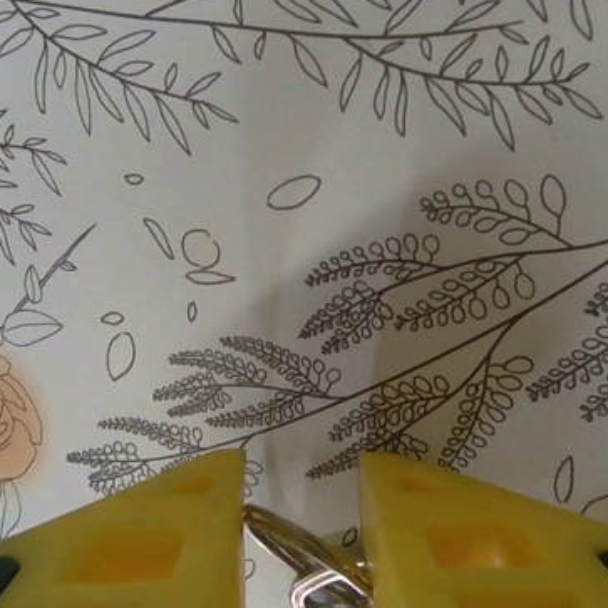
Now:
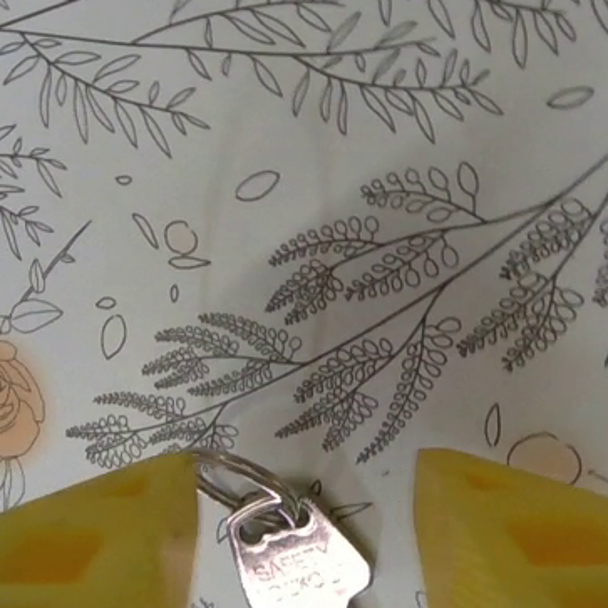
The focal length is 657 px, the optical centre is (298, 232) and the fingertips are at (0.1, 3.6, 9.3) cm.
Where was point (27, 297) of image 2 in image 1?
[22, 307]
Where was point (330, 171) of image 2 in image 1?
[383, 179]
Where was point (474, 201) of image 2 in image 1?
[559, 222]
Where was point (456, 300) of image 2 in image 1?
[529, 337]
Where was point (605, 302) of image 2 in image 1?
out of view
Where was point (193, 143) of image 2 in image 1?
[217, 139]
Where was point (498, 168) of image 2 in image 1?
[592, 184]
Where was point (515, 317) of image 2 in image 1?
[600, 360]
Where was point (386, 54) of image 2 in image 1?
[458, 39]
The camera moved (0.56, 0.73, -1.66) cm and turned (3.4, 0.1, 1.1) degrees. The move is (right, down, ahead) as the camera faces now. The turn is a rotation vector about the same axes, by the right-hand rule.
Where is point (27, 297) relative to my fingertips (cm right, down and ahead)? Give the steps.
Same point in image 1: (22, 307)
Lens distortion: small
Without the rotation = (22, 307) rotated by (-3.4, -0.1, -1.1) degrees = (20, 352)
Disparity in y = 352 - 297 = 55 px
Pixels from centre = 352 - 232 = 120 px
Depth = (focal length * move down - pixels from centre * move ahead) / disparity = (657 * 0.73 - 120 * (-1.66)) / 55 = (479.61 - (-199.2)) / 55 = 678.81 / 55 = 12.3 cm
Right of the camera = (x - centre x) * depth / focal length = (27 - 298) * 12.3 / 657 = -5.1 cm
Down from the camera = (y - centre y) * depth / focal length = (297 - 232) * 12.3 / 657 = 1.2 cm
From the fingertips = (right, down, depth) - fingertips = (-5.1, 1.2, 12.3) - (0.1, 3.6, 9.3) = (-5.2, -2.4, 3.0) cm
Would the fingertips close on that exact spot? no
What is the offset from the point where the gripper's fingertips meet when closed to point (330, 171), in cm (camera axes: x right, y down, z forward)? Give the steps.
Same point in image 1: (383, 179)
Lens distortion: small
Without the rotation = (383, 179) rotated by (-3.4, -0.1, -1.1) degrees = (381, 217)
Disparity in x = 381 - 330 = 51 px
Pixels from centre = 381 - 298 = 83 px
Depth = (focal length * move right - pixels from centre * move ahead) / disparity = (657 * 0.56 - 83 * (-1.66)) / 51 = (367.92 - (-137.78)) / 51 = 505.7 / 51 = 9.9 cm
Right of the camera = (x - centre x) * depth / focal length = (330 - 298) * 9.9 / 657 = 0.5 cm
Down from the camera = (y - centre y) * depth / focal length = (171 - 232) * 9.9 / 657 = -0.9 cm
From the fingertips = (right, down, depth) - fingertips = (0.5, -0.9, 9.9) - (0.1, 3.6, 9.3) = (0.4, -4.5, 0.6) cm
Would the fingertips close on that exact spot? no
